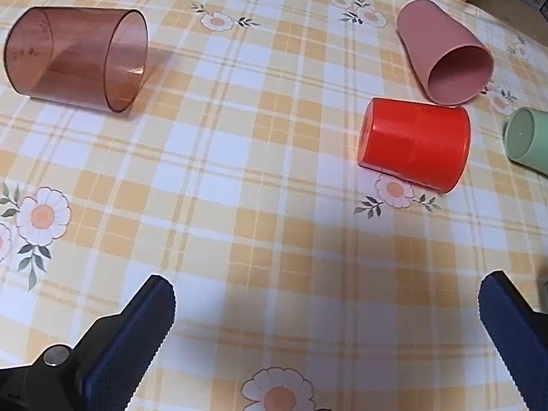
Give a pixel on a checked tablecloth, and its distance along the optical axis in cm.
205,190, 22.8cm
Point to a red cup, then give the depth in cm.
416,144, 24.1cm
